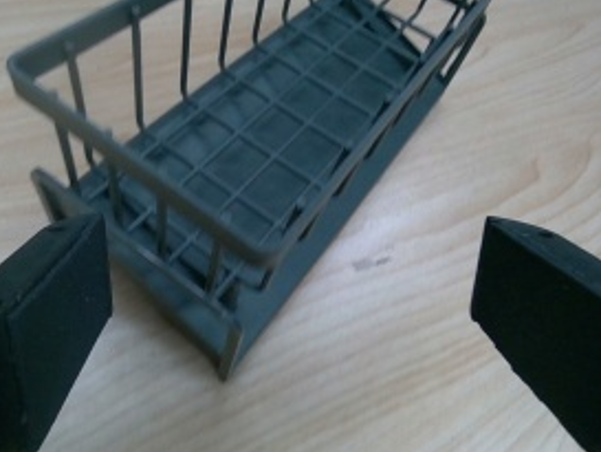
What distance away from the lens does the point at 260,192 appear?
0.645 ft

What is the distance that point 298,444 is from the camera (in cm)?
19.2

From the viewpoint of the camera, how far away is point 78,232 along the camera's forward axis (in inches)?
3.28

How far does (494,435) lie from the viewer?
0.696ft

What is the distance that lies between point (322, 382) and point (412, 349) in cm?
4.7

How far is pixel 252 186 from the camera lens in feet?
0.647

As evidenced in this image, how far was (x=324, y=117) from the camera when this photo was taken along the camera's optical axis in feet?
0.759

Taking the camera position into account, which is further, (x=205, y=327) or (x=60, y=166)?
(x=60, y=166)

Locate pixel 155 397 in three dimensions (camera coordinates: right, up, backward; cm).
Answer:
(-5.8, -6.8, -18.5)

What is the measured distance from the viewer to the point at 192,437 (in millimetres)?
182

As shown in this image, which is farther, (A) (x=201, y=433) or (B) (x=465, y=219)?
(B) (x=465, y=219)

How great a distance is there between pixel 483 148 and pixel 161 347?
227 mm

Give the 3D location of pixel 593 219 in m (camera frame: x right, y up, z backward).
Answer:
(0.168, 0.004, -0.295)

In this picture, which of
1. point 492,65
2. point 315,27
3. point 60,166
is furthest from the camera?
point 492,65

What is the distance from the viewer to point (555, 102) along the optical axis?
1.148 feet

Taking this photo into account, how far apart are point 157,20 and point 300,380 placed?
239 millimetres

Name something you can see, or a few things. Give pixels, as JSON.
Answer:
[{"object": "grey wire basket", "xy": [265, 157]}]

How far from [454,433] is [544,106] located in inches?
9.39
